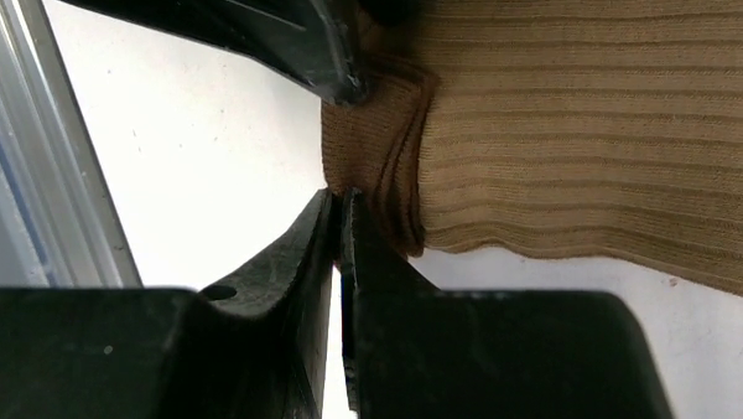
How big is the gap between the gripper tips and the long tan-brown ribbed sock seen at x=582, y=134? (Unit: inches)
2.8 inches

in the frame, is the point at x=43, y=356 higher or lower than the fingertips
lower

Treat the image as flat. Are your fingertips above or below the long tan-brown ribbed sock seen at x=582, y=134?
below

